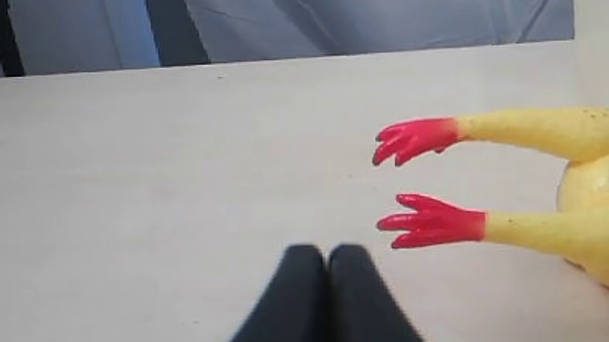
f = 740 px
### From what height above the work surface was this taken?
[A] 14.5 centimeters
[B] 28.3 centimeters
B

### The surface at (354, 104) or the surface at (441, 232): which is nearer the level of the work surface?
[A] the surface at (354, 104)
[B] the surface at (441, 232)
A

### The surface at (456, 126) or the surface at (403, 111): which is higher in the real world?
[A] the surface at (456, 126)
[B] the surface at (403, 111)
A

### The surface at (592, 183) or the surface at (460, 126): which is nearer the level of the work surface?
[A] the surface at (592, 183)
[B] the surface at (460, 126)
A

